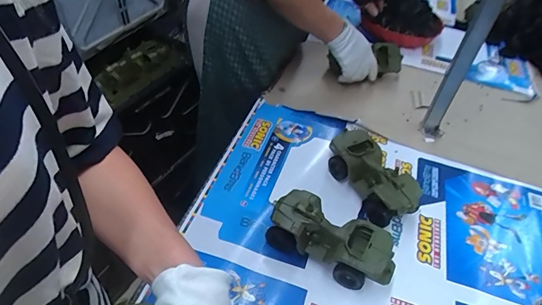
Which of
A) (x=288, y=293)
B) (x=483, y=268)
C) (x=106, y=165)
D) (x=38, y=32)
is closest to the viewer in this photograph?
(x=38, y=32)

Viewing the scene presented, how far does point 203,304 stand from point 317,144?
0.517 m

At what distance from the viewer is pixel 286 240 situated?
21.56 inches

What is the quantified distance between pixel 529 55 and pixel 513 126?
22.3 centimetres

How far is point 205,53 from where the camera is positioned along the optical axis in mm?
829

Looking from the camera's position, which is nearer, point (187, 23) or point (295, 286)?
point (295, 286)

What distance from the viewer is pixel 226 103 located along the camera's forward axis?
2.895ft

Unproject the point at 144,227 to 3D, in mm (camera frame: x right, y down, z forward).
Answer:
(-111, 66, 324)

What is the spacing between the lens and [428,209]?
653 millimetres

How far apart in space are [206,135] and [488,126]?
788 millimetres

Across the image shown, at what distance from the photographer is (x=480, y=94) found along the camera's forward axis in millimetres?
973

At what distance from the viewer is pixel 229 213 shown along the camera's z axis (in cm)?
61.4

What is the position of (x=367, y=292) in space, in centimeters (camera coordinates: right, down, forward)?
(14.0, 20.2, 53.8)

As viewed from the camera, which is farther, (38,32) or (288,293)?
(288,293)

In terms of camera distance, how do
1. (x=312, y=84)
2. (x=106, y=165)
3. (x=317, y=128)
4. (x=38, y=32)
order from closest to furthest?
(x=38, y=32) < (x=106, y=165) < (x=317, y=128) < (x=312, y=84)

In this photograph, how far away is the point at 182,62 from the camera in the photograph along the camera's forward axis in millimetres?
1008

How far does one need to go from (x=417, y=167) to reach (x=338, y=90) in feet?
0.933

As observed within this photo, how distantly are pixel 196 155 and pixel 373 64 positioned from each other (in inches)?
20.80

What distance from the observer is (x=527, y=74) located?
1.021 metres

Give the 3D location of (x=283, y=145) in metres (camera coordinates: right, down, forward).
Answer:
(0.026, -0.014, 0.734)

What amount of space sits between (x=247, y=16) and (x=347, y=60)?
0.242 m

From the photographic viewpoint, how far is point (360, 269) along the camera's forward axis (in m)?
0.499

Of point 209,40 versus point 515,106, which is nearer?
point 209,40
